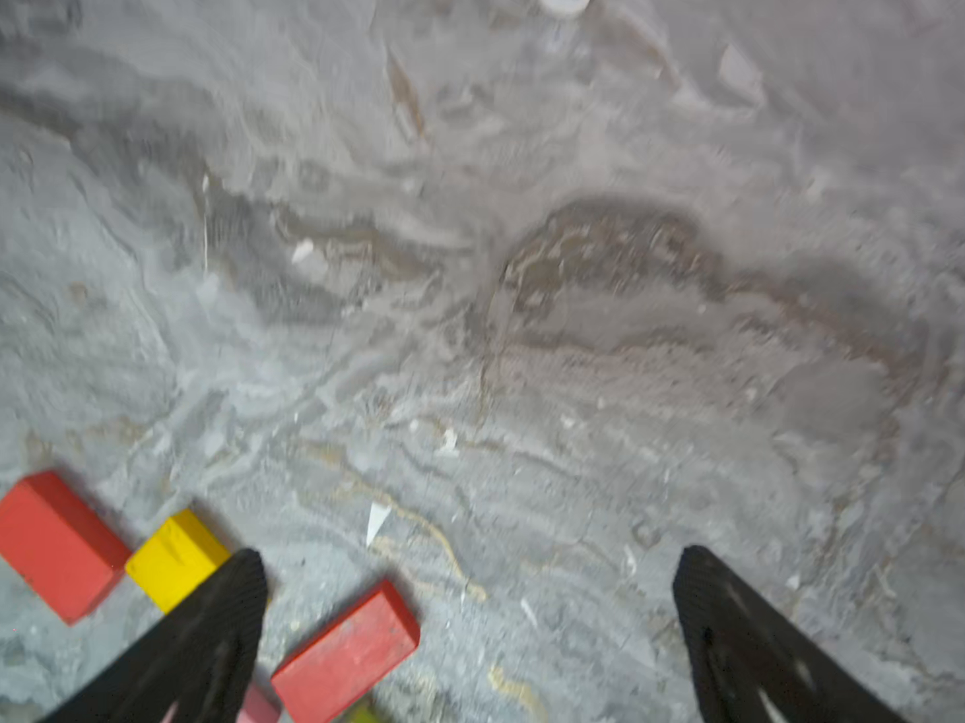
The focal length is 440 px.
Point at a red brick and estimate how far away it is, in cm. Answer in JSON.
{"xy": [43, 530], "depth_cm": 20.0}
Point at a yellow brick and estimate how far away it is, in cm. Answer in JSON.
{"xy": [179, 555], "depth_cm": 20.0}
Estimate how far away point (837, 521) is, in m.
0.221
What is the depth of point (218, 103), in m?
0.239
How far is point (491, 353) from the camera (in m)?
0.226
